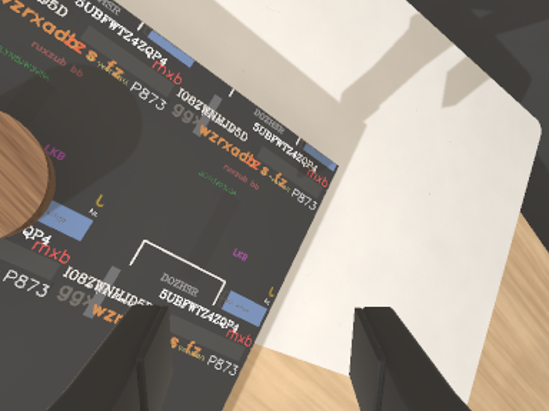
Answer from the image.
[request] Estimate how far from the lens the box at column 113, row 220 is. (in cm) Format: JSON
[reply] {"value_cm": 15.6}
[request] Is the spot at pixel column 333, row 303 nearer the camera than the spot at pixel column 473, row 32 is? Format: JSON
[reply] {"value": true}
[request] Guess how far the spot at pixel column 203, row 259 is from the lens. (in cm) Format: JSON
[reply] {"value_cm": 17.2}
[request] I'd like the distance from the camera to the spot at pixel column 352, row 174. (in cm) Format: JSON
[reply] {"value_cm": 25.1}
[request] Give me the depth of the spot at pixel column 273, row 67. (in cm) Format: JSON
[reply] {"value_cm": 22.7}
[request] How far from the camera would you say the spot at pixel column 279, row 201 is, in cm? Format: JSON
[reply] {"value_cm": 19.0}
